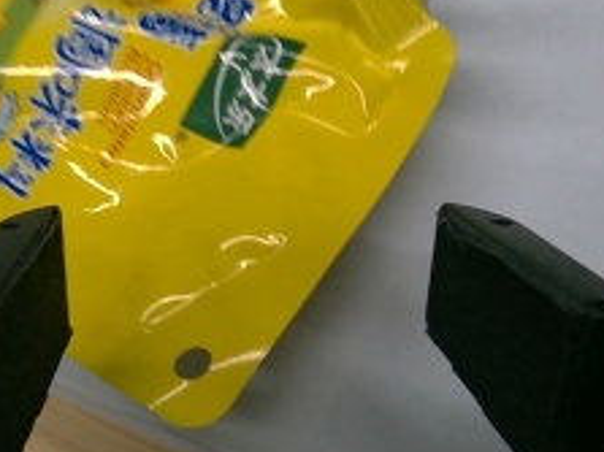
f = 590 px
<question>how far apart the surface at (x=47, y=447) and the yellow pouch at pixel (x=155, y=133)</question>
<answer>80 mm</answer>
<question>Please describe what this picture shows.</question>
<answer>A glossy yellow package with blue, red and white lettering lies on a pale surface, with the dark fingers of a gripper visible on either side.</answer>
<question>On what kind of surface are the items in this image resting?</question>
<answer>A smooth, pale grey or white surface</answer>
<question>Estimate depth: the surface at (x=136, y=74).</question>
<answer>153 mm</answer>
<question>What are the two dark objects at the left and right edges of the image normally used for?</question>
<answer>They are normally used for grasping and holding objects.</answer>
